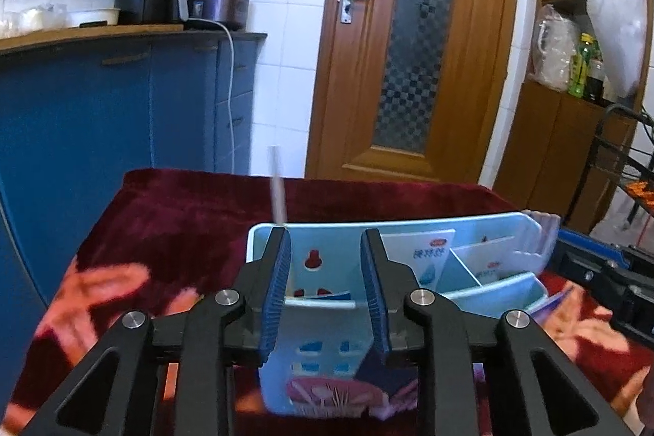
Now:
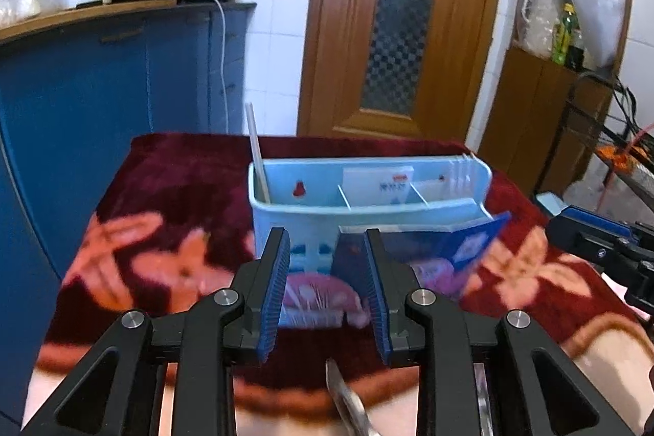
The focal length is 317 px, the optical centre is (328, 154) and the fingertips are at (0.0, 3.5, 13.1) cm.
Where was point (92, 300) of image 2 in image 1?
[65, 359]
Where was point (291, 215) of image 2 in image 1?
[308, 310]
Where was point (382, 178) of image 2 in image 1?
[417, 244]
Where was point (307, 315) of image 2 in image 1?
[319, 408]
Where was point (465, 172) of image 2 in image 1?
[511, 230]
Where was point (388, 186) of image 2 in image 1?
[424, 253]
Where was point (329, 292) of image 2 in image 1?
[350, 394]
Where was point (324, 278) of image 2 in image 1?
[346, 381]
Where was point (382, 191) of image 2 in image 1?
[416, 259]
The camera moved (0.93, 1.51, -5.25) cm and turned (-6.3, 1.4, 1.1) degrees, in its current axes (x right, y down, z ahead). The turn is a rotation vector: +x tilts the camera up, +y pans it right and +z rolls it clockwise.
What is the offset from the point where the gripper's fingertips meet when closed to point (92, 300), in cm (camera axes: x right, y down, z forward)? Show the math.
In image 1: (65, 359)
Lens distortion: too large to triangulate
Depth by eye ≈ 19.9 cm
Right of the camera ≈ -20.8 cm
Down from the camera ≈ 12.9 cm
From the fingertips = (right, down, depth) - fingertips = (-20.8, 12.9, 19.9) - (0.0, 3.5, 13.1) = (-20.8, 9.4, 6.8) cm
Would closing now pinch that exact spot? no
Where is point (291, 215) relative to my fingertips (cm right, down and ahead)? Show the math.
In image 1: (308, 310)
Lens distortion: too large to triangulate
Depth by eye ≈ 17.2 cm
Right of the camera = (x - centre x) · depth / focal length = (291 - 328) · 17.2 / 317 = -2.0 cm
Down from the camera = (y - centre y) · depth / focal length = (215 - 154) · 17.2 / 317 = 3.3 cm
From the fingertips = (right, down, depth) - fingertips = (-2.0, 3.3, 17.2) - (0.0, 3.5, 13.1) = (-2.0, -0.2, 4.1) cm
Would closing now pinch that exact spot? no
